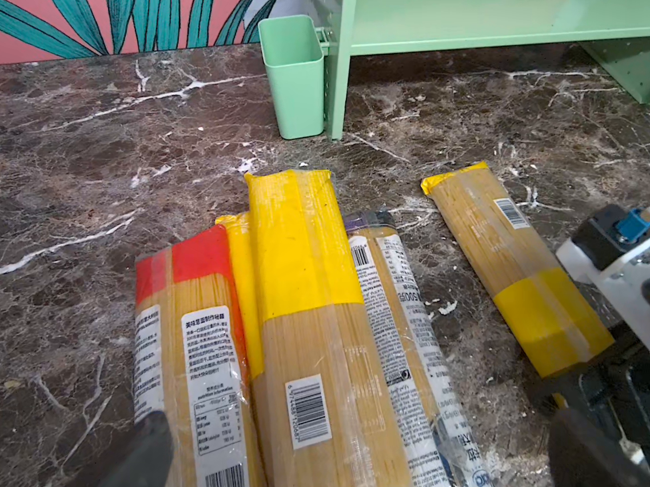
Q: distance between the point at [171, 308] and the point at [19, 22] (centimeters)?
I'd say 47.7 centimeters.
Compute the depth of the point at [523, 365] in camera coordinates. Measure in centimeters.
The camera is 33.0 centimeters from the point at [523, 365].
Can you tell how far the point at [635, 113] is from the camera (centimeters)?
The camera is 52.7 centimeters from the point at [635, 113].
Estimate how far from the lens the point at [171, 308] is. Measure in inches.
Looks like 12.4 inches.
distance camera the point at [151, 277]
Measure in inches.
About 13.1 inches.
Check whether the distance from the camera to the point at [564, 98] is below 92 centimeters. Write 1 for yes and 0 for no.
1
